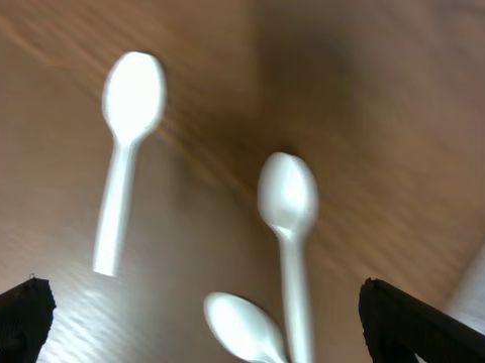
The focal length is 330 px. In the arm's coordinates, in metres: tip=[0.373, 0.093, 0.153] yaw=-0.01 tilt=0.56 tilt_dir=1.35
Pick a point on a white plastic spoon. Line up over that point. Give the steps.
White plastic spoon: pixel (246, 331)
Spot straight below the gripper: (174, 243)
Offset right in the picture ≈ 0.057 m
Offset up in the picture ≈ -0.068 m
Picture right, in the arm's axes = (cos(yaw), sin(yaw)) = (cos(-0.01), sin(-0.01)) = (1.000, -0.010)
Picture up, in the arm's axes = (-sin(yaw), cos(yaw)) = (0.010, 1.000)
Move = offset right * picture right + offset up * picture up = 0.057 * (1.000, -0.010) + (-0.068) * (0.010, 1.000) = (0.056, -0.069) m
New position = tip + move = (0.373, 0.093) + (0.056, -0.069) = (0.429, 0.024) m
Distance to move = sqrt(0.056^2 + (-0.069)^2) = 0.089 m
Lined up already (within 0.02 m)? 0.089 >= 0.02, so no
